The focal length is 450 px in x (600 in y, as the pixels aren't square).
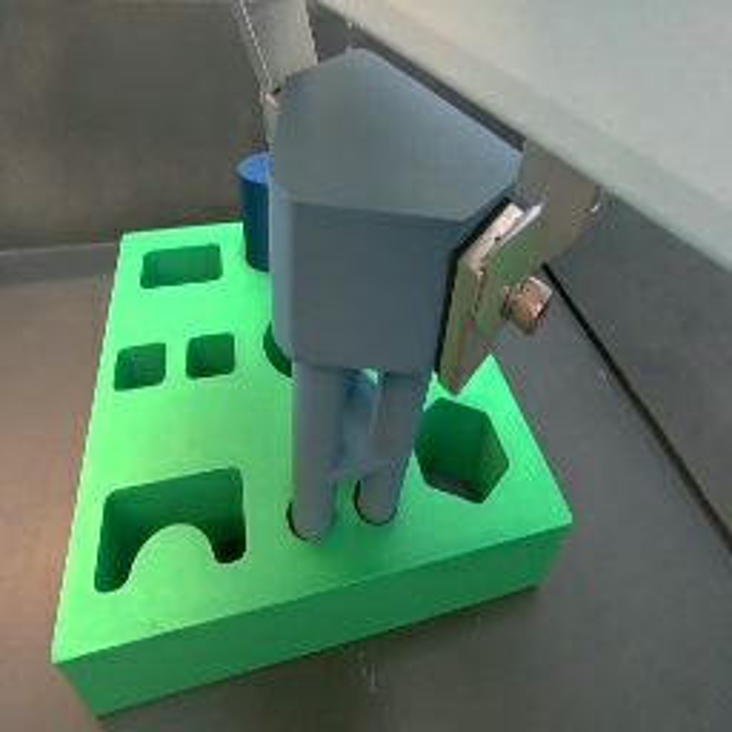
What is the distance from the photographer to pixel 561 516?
0.715ft

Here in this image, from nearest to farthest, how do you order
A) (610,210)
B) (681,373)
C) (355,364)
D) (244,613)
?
(355,364), (244,613), (681,373), (610,210)

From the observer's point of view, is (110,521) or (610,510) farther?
(610,510)

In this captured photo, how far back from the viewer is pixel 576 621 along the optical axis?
24.0 cm

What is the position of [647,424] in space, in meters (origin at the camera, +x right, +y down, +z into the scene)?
(0.214, 0.032, 0.326)

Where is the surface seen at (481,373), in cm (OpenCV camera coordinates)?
(7.5, 0.3, 26.9)

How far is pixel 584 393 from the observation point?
13.36 inches

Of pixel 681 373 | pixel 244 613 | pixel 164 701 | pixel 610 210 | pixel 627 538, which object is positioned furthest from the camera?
pixel 610 210

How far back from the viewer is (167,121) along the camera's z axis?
37.2 centimetres

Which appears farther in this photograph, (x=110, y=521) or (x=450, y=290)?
(x=110, y=521)

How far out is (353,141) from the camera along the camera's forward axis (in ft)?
0.392

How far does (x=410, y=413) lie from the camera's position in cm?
16.5

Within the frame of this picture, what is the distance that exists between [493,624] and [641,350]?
0.695 feet

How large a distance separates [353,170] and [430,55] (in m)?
0.033

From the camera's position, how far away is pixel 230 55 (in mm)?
365

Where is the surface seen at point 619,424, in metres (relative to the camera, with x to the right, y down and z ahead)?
(0.191, 0.032, 0.324)

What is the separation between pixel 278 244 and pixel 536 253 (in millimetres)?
63

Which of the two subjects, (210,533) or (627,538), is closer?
(210,533)

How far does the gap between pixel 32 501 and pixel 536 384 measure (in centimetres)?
33.8

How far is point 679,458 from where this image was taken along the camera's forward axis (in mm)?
307

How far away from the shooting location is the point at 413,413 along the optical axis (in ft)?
0.543

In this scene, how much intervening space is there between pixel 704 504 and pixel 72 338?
449 mm

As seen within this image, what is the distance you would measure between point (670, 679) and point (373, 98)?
0.844 ft
